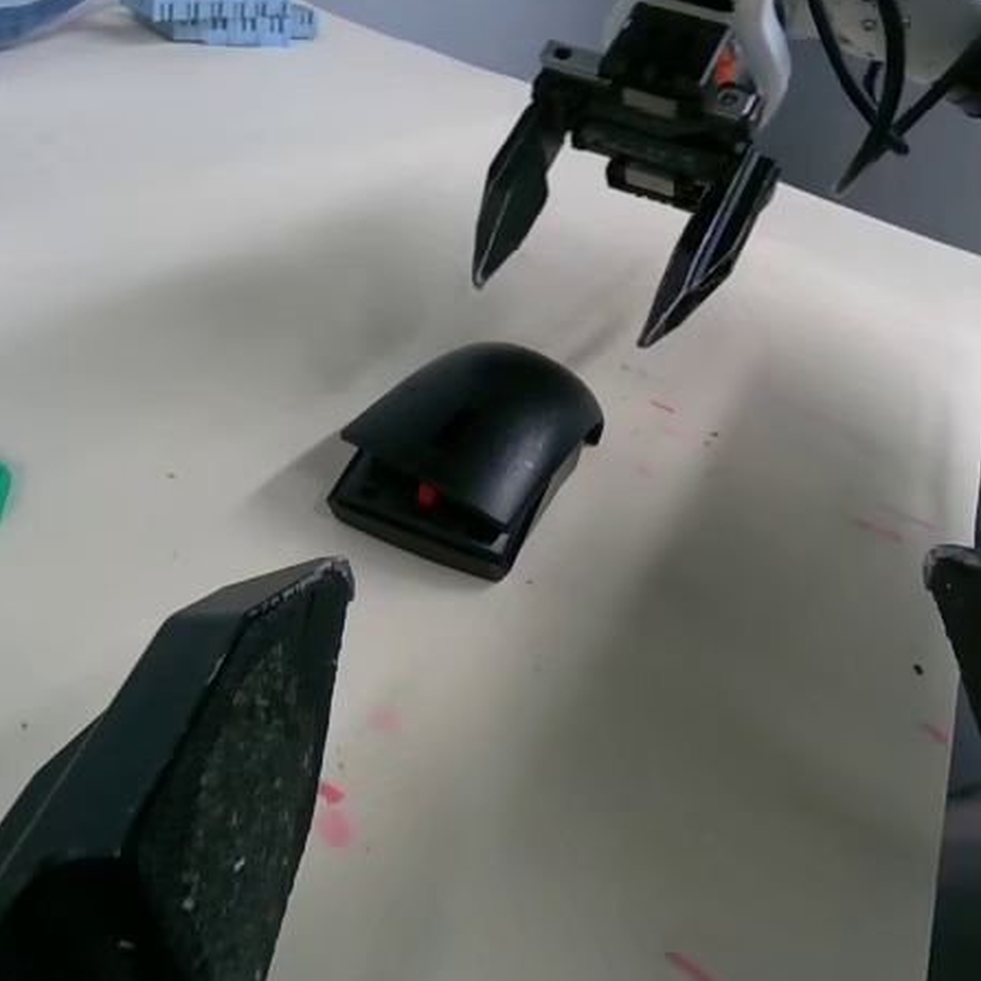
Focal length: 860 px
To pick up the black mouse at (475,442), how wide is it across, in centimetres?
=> 6.1 centimetres
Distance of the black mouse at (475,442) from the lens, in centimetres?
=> 25.8 centimetres
